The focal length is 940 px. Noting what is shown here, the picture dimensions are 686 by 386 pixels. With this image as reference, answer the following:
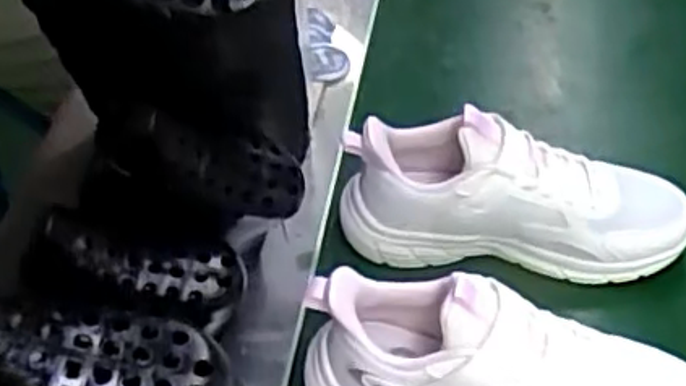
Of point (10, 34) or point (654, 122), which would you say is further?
point (10, 34)

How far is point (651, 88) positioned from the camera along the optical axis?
2.746ft

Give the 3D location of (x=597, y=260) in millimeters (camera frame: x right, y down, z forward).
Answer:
(193, 52, 700)

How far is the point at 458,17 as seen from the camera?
2.995 ft

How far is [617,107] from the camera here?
834 millimetres

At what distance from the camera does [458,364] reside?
0.571 metres

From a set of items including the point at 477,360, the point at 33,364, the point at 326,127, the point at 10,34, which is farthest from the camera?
the point at 10,34

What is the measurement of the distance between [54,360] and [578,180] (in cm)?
38.4

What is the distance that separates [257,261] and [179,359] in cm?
21.5

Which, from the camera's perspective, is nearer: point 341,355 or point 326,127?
point 341,355

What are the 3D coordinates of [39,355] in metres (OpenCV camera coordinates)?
(-0.148, 0.080, 0.492)

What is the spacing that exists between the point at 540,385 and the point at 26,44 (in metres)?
0.735

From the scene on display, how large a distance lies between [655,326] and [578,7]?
1.158ft

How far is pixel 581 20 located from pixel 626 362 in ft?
1.308

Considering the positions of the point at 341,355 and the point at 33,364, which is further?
the point at 341,355

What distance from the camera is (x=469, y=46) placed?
0.905 meters

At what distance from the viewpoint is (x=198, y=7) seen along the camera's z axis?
0.556 m

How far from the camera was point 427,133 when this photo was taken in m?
0.704

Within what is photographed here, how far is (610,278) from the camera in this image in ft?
2.326

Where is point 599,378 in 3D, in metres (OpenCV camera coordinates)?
(0.167, 0.121, 0.603)

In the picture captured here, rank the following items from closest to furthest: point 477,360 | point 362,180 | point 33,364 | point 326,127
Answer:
point 33,364, point 477,360, point 362,180, point 326,127

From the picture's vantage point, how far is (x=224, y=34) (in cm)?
58.6

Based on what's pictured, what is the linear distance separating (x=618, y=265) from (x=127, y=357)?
374 mm
